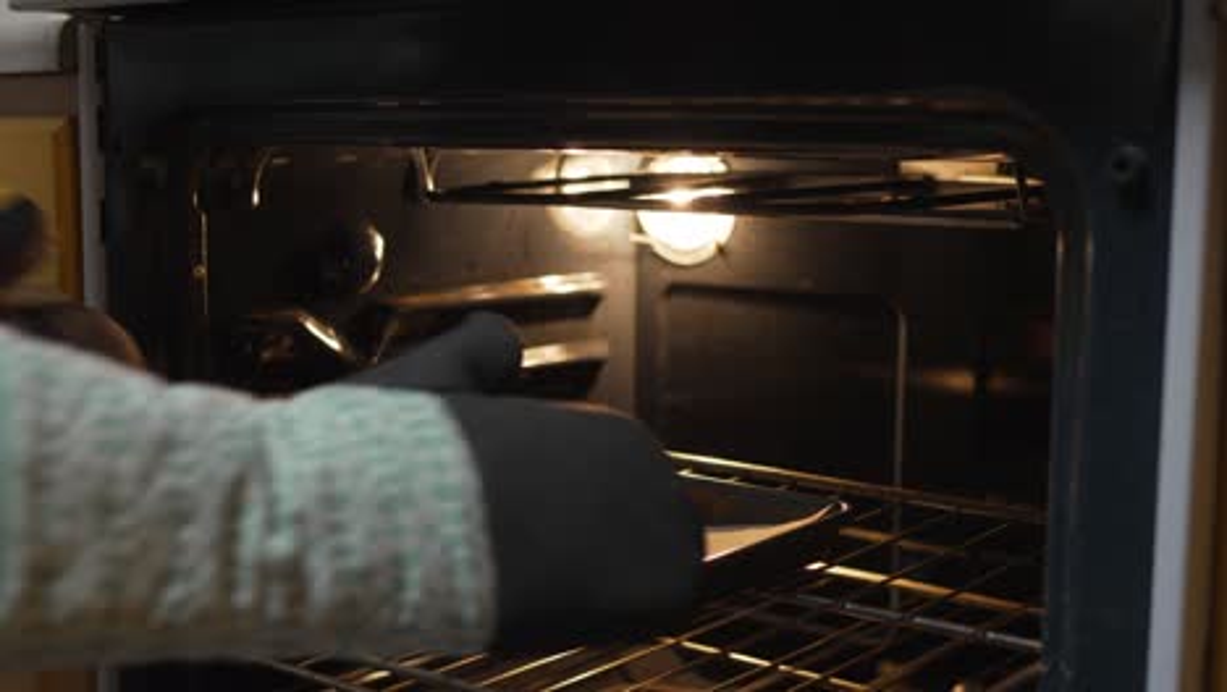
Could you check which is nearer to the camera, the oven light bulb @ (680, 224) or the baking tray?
The baking tray
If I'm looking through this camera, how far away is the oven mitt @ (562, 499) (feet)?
4.2 ft
